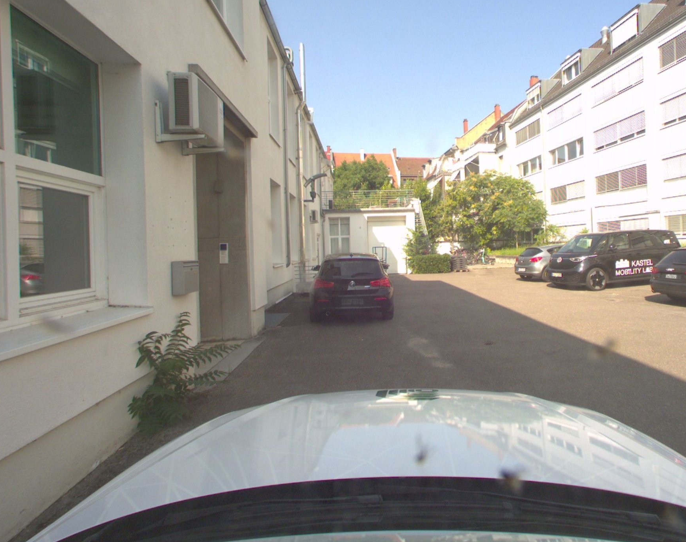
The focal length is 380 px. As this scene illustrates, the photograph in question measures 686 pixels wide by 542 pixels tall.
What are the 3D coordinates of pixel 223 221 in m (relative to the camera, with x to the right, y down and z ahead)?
(-1.96, -0.84, 6.78)

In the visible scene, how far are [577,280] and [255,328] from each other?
985 centimetres

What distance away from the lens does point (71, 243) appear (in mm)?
3702

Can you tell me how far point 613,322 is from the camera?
21.4ft

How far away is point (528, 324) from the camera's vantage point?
698cm

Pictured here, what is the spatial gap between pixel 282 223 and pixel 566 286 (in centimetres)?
979

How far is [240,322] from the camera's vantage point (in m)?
6.91

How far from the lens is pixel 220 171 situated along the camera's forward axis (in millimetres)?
6715

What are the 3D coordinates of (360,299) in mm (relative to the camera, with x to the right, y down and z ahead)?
(393, 540, 7671)

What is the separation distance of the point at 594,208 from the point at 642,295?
17102mm

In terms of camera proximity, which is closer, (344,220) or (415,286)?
(415,286)

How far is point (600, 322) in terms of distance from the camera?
6.65 m

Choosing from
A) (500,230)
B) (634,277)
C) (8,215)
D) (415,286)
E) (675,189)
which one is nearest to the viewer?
(8,215)

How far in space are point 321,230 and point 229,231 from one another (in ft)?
55.5

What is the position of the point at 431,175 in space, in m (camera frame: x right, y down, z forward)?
(12.67, -13.36, 52.29)

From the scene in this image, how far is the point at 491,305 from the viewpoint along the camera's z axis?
9315 millimetres

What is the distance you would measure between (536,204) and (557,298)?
1979 cm

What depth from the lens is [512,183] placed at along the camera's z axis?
27.9m

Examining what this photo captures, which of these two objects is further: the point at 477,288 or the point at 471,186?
the point at 471,186

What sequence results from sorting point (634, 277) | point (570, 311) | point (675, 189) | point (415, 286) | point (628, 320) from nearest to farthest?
point (628, 320) → point (570, 311) → point (634, 277) → point (415, 286) → point (675, 189)

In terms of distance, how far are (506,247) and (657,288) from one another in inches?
896

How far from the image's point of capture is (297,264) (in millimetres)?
14707

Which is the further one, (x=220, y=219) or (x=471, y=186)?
(x=471, y=186)
